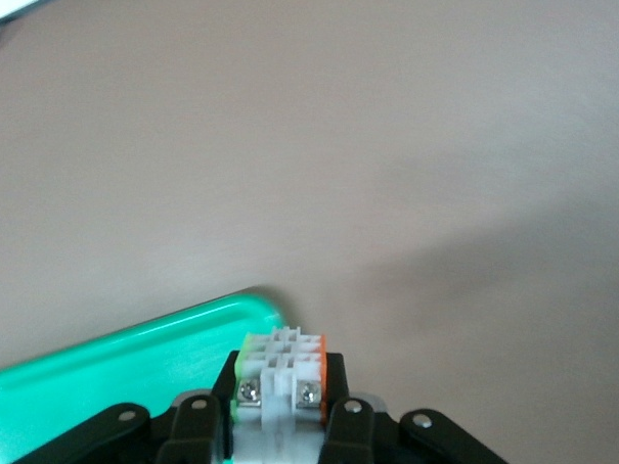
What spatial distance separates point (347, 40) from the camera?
293mm

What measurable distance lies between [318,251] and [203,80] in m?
0.16

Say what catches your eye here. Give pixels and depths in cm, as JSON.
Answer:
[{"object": "grey-green button", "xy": [278, 384], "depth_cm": 11.8}, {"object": "green tray", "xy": [102, 366], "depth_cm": 32.3}]

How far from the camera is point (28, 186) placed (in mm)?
326

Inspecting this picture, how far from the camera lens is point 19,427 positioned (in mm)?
334

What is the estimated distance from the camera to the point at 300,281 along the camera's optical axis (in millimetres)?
303

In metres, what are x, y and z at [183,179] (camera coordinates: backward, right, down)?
(-0.311, -0.098, -0.041)

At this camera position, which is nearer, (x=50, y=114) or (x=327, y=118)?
(x=327, y=118)

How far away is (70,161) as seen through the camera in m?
0.32

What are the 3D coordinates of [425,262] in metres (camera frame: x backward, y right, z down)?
(-0.292, 0.085, 0.022)

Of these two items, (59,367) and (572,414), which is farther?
(59,367)

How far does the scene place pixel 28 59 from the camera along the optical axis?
32.2 cm

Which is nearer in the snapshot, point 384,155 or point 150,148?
point 384,155

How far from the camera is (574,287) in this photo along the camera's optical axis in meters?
0.28

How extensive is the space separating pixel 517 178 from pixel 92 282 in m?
0.34

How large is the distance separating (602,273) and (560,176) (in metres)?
0.07

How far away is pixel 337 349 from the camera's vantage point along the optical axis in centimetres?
30.2

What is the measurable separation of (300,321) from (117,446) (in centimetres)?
20.9
